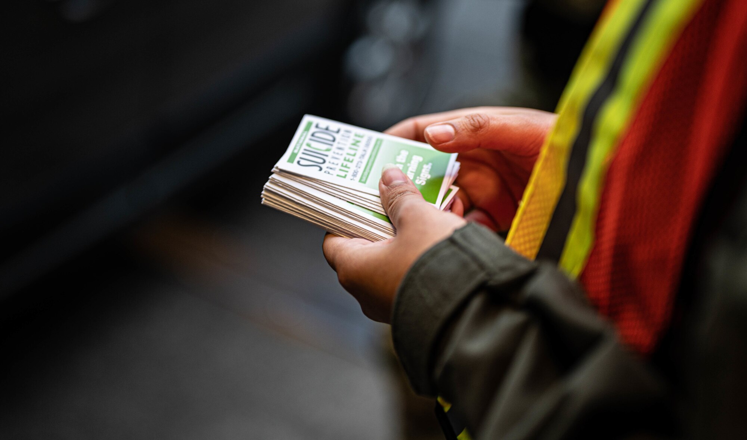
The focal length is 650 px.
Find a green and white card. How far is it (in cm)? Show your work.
Location: (364, 157)
Endpoints: (290, 145), (454, 172)
Apparent size = √((454 − 290)² + (172 − 145)²) = 166 px
True size ≈ 8.3 cm
Depth = focal length × true size / apparent size = 650 × 8.3 / 166 = 32.5 cm
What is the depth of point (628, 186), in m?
0.202
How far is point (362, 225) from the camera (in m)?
0.300
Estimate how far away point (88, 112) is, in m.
0.446
